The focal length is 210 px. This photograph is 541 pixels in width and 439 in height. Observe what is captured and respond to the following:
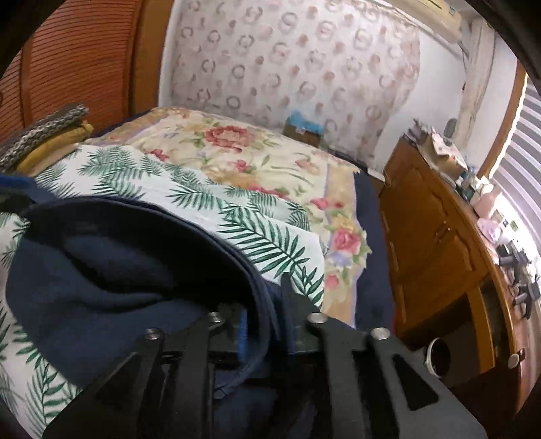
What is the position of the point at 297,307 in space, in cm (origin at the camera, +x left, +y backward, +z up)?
(-1.5, -8.8, -3.7)

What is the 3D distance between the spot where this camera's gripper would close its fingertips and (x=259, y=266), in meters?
0.07

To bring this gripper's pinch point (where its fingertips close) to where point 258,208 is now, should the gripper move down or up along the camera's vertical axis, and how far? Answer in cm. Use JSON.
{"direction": "up", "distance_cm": 7.9}

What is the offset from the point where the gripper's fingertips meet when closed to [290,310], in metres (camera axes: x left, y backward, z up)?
(-0.011, 0.044, -0.001)

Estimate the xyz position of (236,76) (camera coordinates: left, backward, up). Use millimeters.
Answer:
(247, -1544, 1344)

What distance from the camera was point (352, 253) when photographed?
0.63m

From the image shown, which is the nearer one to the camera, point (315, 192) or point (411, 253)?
point (315, 192)

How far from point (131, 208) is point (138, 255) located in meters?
0.04

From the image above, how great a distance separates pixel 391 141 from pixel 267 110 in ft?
3.93

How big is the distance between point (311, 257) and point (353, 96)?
5.938 feet

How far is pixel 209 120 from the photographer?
3.757 feet

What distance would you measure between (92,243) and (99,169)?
19.0 centimetres

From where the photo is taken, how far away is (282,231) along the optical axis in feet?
0.77

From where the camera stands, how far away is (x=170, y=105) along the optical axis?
182.9cm

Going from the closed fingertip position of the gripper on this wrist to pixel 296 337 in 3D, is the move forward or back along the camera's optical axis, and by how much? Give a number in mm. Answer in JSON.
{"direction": "back", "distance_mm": 59}

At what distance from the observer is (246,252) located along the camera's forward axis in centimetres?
20.6

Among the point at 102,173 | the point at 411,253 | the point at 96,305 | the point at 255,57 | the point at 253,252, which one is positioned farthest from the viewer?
the point at 255,57

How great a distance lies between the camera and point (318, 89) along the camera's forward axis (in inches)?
58.62

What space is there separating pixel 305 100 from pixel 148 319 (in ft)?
6.28

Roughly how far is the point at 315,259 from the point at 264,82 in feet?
6.09

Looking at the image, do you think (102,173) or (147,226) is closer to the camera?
(147,226)

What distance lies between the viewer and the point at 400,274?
3.674 ft

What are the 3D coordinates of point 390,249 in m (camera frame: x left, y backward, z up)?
(-0.932, -1.336, -0.187)

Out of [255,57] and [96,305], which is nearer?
[96,305]

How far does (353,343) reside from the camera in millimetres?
64

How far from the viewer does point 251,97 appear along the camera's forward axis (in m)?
1.66

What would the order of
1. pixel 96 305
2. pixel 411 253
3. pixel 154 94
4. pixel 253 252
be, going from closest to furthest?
pixel 96 305 < pixel 253 252 < pixel 411 253 < pixel 154 94
